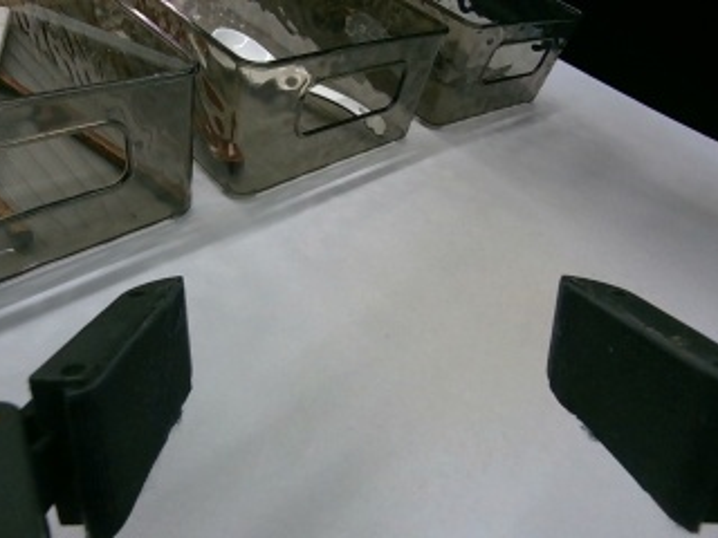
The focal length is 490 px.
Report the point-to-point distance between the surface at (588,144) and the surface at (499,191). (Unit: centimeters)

about 14.3 cm

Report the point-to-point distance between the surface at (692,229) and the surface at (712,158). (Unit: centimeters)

about 16.0 cm

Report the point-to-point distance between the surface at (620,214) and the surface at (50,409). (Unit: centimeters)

about 37.2 cm

